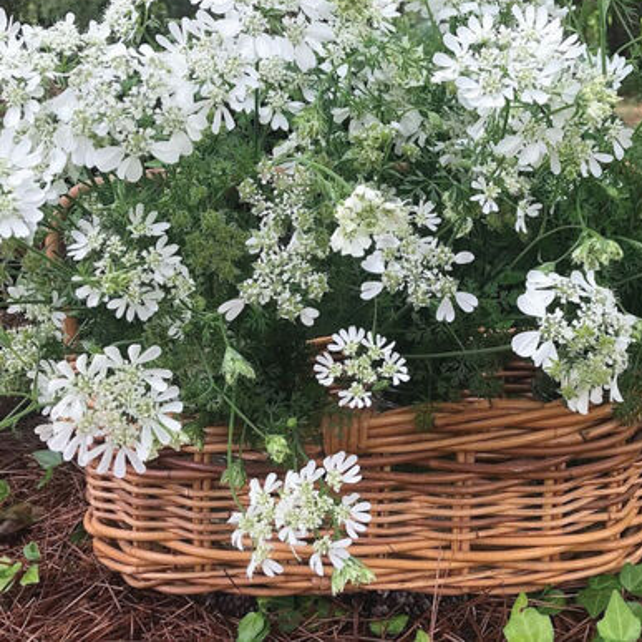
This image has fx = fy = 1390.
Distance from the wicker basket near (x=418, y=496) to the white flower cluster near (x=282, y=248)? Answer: approximately 0.208 m
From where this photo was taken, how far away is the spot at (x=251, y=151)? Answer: approximately 0.998 m
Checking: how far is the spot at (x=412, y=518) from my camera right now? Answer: approximately 1.006 m
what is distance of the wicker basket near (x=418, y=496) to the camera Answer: approximately 1.003 m
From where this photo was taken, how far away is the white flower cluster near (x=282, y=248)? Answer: approximately 0.954 m
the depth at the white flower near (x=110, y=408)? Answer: approximately 0.881 m
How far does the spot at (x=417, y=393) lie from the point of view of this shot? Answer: approximately 0.999 m
